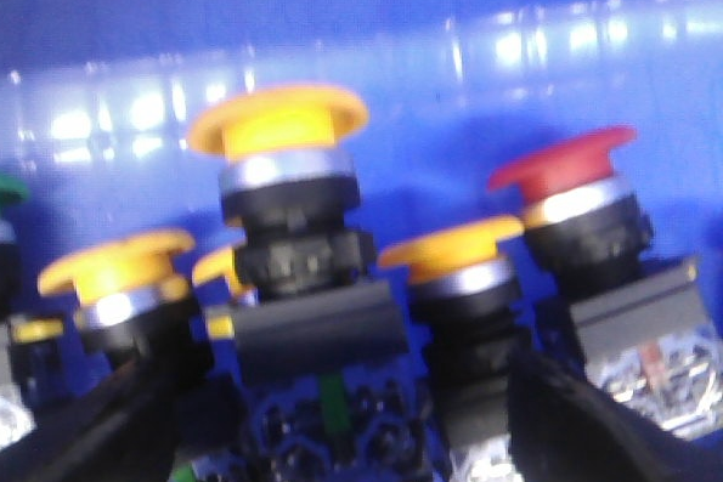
Looking from the bottom of the picture upward, is the red mushroom-capped push button at column 575, row 163 seen earlier than the yellow button at column 433, row 255? Answer: No
With y pointing up, when moving the mouse from the red mushroom-capped push button at column 575, row 163 to the yellow button at column 433, row 255, is the vertical offset negative or positive? Answer: Negative
To move the yellow button at column 433, row 255 onto the spot of the red mushroom-capped push button at column 575, row 163 by the shortest path, which way does it go in the image, left or right? Answer: Right
Suppose the camera were aimed squarely at the red mushroom-capped push button at column 575, row 163. Which way, left or right, should it pan to center the yellow button at column 433, row 255? Answer: Left
